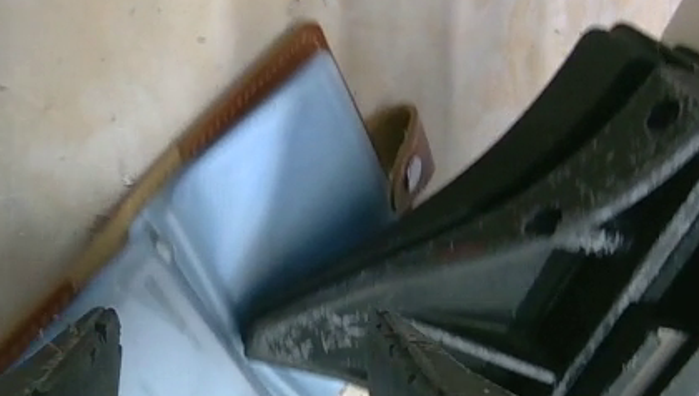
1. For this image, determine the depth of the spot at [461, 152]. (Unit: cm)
Close to 28.1 cm.
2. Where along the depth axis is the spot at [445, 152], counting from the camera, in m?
The spot at [445, 152] sits about 0.271 m away.
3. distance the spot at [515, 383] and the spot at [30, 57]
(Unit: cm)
14.2 cm
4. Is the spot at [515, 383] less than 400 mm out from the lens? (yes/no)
yes
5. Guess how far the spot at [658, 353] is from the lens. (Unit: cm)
Its depth is about 17.7 cm.
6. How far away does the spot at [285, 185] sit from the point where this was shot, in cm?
That's 19.5 cm.
